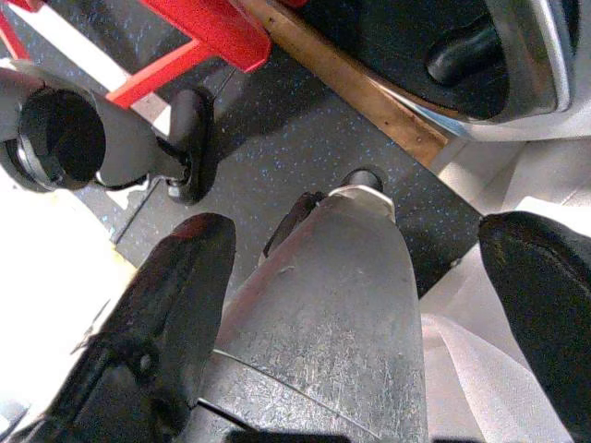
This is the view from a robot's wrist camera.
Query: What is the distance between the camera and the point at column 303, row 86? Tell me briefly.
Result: 23.4 inches.
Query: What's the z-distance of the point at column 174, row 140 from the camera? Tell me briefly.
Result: 24.2 inches from the camera.
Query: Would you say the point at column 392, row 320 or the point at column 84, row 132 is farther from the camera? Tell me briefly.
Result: the point at column 84, row 132
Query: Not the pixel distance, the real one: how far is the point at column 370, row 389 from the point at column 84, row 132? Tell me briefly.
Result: Roughly 12.7 inches.
